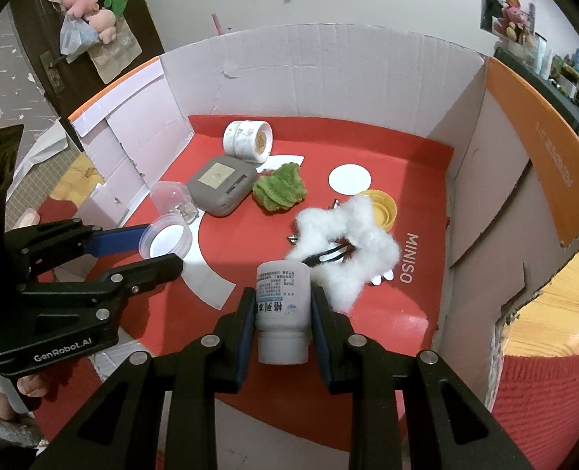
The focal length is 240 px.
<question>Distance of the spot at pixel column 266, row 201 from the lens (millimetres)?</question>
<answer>154 mm</answer>
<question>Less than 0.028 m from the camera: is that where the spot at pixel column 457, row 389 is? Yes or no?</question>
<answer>No</answer>
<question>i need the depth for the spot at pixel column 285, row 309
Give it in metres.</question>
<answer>0.098 m</answer>
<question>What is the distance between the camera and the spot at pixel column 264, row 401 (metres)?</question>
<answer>0.098 m</answer>
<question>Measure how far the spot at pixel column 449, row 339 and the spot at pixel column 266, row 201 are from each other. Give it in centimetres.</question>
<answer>13.8 cm</answer>
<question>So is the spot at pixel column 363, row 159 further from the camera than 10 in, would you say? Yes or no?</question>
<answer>No</answer>
